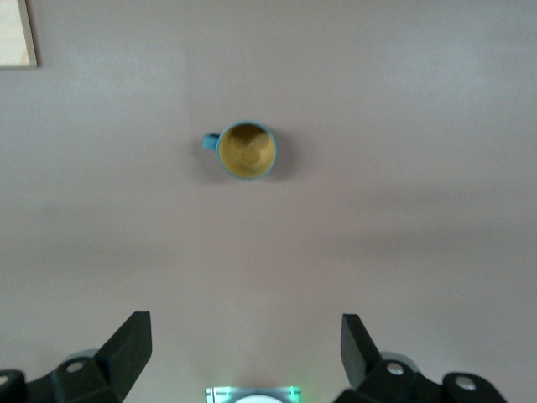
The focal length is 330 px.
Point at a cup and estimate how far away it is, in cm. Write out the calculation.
Location: (245, 147)
Edge pixels: (225, 128), (269, 171)
Size in the image = √((269 − 225)² + (171 − 128)²) = 62 px
Real size ≈ 9.5 cm
Depth = focal length × real size / size in the image = 330 × 9.5 / 62 = 50.6 cm
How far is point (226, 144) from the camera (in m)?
0.511
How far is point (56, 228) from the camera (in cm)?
58.2
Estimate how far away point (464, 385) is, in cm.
9.4
